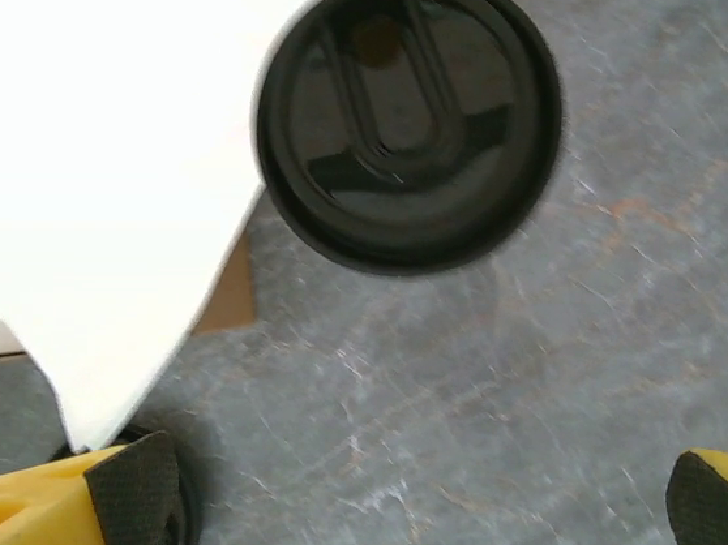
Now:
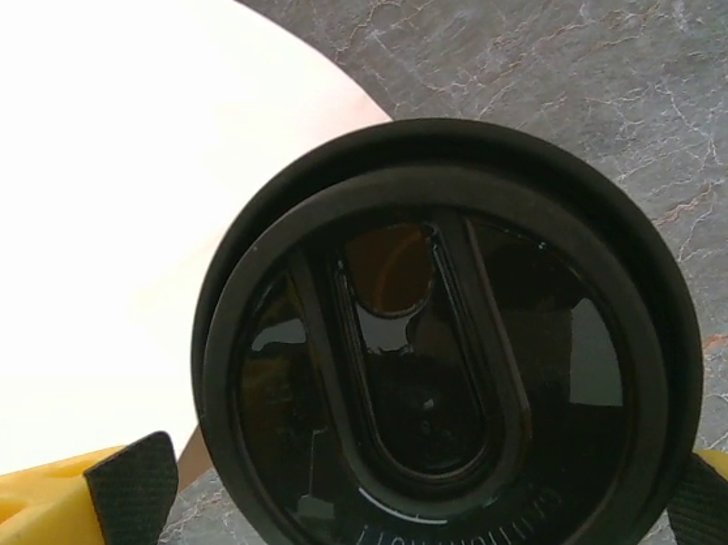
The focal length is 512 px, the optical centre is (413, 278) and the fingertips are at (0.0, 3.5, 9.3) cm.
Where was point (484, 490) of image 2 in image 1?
[435, 151]
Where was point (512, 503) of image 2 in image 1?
[452, 159]
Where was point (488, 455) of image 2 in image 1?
[435, 131]
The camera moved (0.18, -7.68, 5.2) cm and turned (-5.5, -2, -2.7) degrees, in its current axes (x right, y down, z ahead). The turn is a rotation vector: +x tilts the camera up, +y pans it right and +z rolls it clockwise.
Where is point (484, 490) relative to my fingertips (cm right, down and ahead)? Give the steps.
Match in image 1: (435, 151)
Lens distortion: small
Corrected for the turn = (435, 151) rotated by (5.5, 2, 2.7) degrees = (461, 99)
Disparity in y = 99 - 490 = -391 px
Pixels from centre = 99 - 278 = -179 px
Depth = (focal length × move down - pixels from centre × move ahead) / disparity = (512 × (-7.68) - (-179) × 5.2) / (-391) = (-3932.16 - (-930.8)) / (-391) = -3001.36 / (-391) = 7.7 cm
Right of the camera = (x - centre x) × depth / focal length = (484 - 413) × 7.7 / 512 = 1.1 cm
Down from the camera = (y - centre y) × depth / focal length = (490 - 278) × 7.7 / 512 = 3.2 cm
Offset = (right, down, depth) - fingertips = (1.1, 3.2, 7.7) - (0.0, 3.5, 9.3) = (1.1, -0.3, -1.6) cm
If I closed now, would that point be between the fingertips? maybe
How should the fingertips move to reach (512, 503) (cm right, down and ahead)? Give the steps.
Match in image 1: (452, 159)
Lens distortion: small
Corrected for the turn = (452, 159) rotated by (5.5, 2, 2.7) degrees = (478, 108)
Disparity in y = 108 - 503 = -395 px
Pixels from centre = 108 - 278 = -170 px
Depth = (focal length × move down - pixels from centre × move ahead) / disparity = (512 × (-7.68) - (-170) × 5.2) / (-395) = (-3932.16 - (-884)) / (-395) = -3048.16 / (-395) = 7.7 cm
Right of the camera = (x - centre x) × depth / focal length = (512 - 413) × 7.7 / 512 = 1.5 cm
Down from the camera = (y - centre y) × depth / focal length = (503 - 278) × 7.7 / 512 = 3.4 cm
Offset = (right, down, depth) - fingertips = (1.5, 3.4, 7.7) - (0.0, 3.5, 9.3) = (1.5, -0.1, -1.6) cm
If I closed now, would that point be between the fingertips? yes
